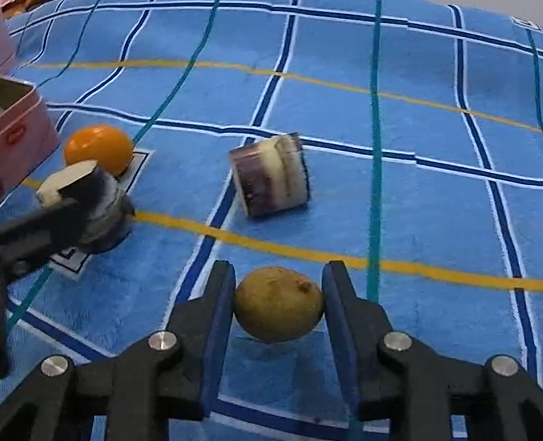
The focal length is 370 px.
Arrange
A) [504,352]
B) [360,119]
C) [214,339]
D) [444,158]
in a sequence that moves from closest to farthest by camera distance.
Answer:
1. [214,339]
2. [504,352]
3. [444,158]
4. [360,119]

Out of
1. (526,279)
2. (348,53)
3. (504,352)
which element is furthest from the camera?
(348,53)

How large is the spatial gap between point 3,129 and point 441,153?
0.281 meters

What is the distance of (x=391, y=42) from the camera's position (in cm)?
27.0

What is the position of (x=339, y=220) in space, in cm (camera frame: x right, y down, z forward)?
(3.4, 0.0, 18.0)

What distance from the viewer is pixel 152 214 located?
18.6 centimetres

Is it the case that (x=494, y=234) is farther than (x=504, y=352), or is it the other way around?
(x=494, y=234)

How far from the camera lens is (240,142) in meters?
0.220

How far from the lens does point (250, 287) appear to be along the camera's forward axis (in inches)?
4.47

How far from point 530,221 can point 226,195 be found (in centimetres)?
17.4

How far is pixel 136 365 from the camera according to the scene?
72 millimetres

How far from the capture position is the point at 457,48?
25.5 cm

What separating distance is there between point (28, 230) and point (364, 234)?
5.69 inches

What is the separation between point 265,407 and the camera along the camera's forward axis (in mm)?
122

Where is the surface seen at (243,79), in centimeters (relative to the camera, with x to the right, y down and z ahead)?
(-2.2, -11.0, 27.0)

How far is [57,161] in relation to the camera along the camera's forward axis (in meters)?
0.217

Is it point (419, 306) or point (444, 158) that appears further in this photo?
point (444, 158)

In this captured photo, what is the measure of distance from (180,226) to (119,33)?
0.256m

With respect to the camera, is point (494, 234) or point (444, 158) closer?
point (494, 234)

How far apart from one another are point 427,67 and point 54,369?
0.312m

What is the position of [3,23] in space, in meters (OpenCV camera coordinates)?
(-0.344, -0.235, 0.315)

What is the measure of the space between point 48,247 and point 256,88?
0.201 m

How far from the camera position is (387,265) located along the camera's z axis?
16.1cm
